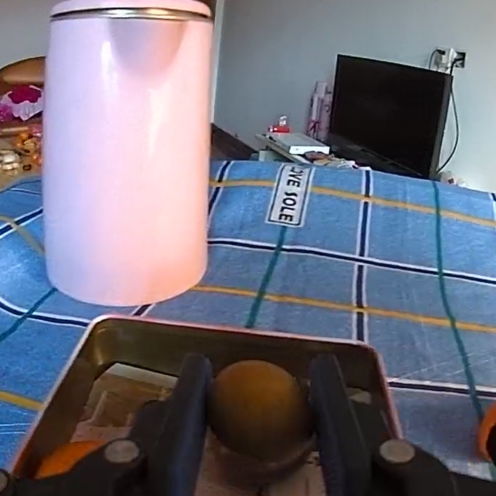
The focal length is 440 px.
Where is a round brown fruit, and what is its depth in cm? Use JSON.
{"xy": [259, 397], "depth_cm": 10.2}
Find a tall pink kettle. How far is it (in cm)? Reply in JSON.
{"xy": [126, 162], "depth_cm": 27.2}
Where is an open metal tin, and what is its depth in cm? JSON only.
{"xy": [229, 336], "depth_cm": 22.2}
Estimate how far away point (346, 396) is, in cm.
9.8
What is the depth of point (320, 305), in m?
0.33
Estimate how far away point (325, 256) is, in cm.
39.8
